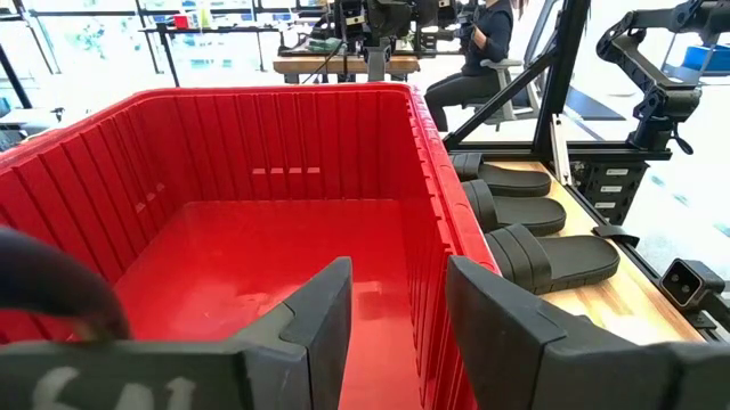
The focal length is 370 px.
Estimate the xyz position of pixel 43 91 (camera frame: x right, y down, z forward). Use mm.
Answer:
(-3478, -1263, 3928)

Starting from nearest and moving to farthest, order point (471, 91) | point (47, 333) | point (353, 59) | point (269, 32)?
point (47, 333), point (353, 59), point (471, 91), point (269, 32)

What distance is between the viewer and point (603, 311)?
0.439 m

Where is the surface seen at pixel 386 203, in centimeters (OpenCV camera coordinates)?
(3.3, -1.0, 64.6)

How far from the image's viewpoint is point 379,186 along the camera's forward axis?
0.648m

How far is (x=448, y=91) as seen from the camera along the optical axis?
2402 mm

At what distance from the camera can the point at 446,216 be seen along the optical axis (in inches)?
9.99

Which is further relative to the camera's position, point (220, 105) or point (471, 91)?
point (471, 91)

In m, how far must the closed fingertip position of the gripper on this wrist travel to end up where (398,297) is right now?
0.359

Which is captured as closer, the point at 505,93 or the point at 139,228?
the point at 139,228

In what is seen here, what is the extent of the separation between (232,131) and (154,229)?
0.640ft

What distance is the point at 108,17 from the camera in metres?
4.257

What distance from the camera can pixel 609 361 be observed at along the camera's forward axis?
0.147ft

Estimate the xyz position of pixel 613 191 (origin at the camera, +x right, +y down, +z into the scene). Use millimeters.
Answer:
(567, -39, 845)

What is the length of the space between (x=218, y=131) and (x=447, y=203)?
0.473 meters

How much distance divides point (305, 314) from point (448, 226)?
190mm

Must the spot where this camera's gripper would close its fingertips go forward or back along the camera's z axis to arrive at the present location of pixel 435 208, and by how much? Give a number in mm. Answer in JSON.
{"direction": "forward", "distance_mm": 156}

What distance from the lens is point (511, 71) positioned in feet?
7.585

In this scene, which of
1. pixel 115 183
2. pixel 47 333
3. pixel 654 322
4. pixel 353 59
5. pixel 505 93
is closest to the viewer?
pixel 47 333

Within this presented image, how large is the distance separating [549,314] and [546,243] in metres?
0.498

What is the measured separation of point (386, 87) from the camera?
1.855ft

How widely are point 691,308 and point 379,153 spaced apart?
460 millimetres

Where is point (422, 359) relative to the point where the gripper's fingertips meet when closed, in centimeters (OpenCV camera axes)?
(4.0, 11.9, 22.8)

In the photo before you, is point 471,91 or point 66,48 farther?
point 66,48

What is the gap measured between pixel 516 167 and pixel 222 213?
591 mm

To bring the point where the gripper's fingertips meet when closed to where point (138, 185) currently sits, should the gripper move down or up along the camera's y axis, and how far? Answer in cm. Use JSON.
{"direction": "up", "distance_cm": 5.4}

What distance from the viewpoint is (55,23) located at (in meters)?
4.261
